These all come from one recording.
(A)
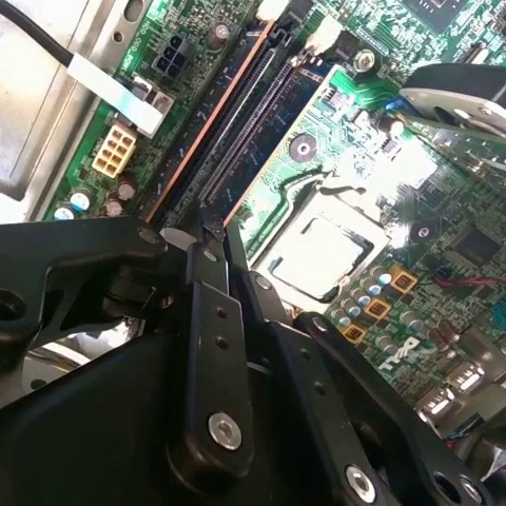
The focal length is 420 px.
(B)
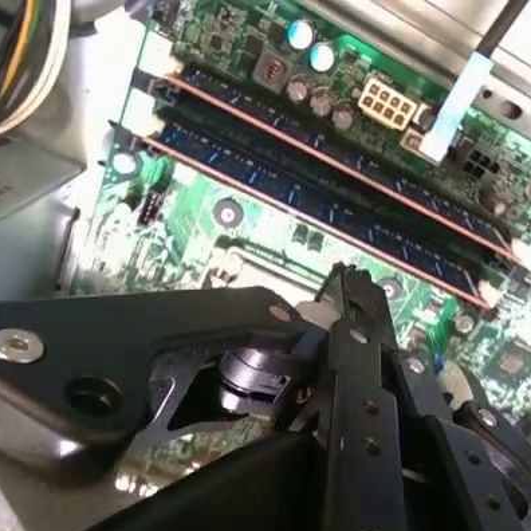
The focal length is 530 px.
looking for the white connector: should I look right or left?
Right.
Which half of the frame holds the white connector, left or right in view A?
Left.
